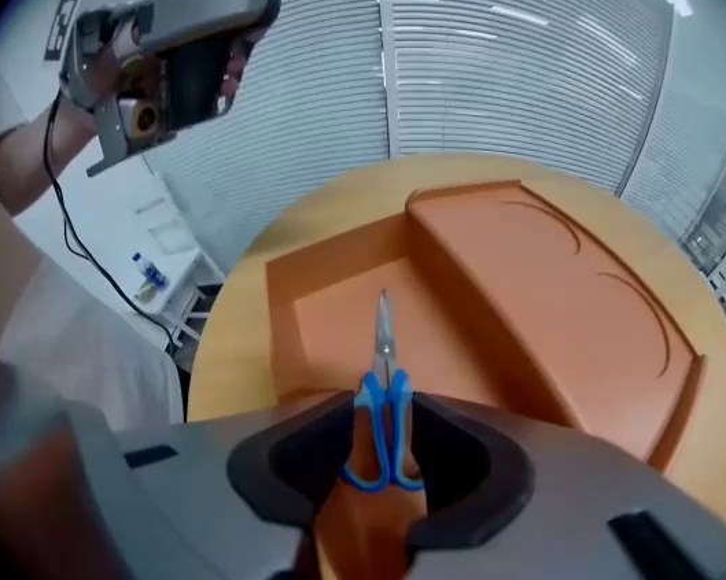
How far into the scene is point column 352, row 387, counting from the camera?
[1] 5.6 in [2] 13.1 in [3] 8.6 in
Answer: 1
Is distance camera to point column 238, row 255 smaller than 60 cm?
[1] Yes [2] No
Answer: 2
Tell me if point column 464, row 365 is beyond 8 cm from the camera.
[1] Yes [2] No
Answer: 1
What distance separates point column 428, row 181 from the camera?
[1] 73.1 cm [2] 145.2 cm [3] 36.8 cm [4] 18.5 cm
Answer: 3
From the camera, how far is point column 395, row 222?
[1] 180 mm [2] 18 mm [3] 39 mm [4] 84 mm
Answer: 1
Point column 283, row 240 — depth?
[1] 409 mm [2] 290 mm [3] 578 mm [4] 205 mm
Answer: 2
